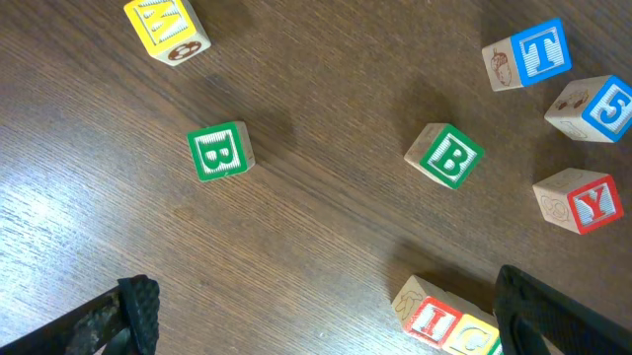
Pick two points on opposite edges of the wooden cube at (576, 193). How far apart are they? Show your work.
Real size ~ 4.3 cm
Opposite edges: (565, 169), (592, 229)
Size in the image = sqrt((592 - 565)**2 + (229 - 169)**2) = 66 px
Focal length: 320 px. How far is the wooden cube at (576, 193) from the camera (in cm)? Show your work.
Distance from the camera = focal length * real size / size in the image = 320 * 4.3 / 66 = 20.8 cm
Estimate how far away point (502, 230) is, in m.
0.23
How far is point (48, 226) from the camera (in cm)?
22.2
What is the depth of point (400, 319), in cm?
22.2
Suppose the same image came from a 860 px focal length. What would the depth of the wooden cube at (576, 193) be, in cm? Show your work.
Distance from the camera = focal length * real size / size in the image = 860 * 4.3 / 66 = 56.0 cm
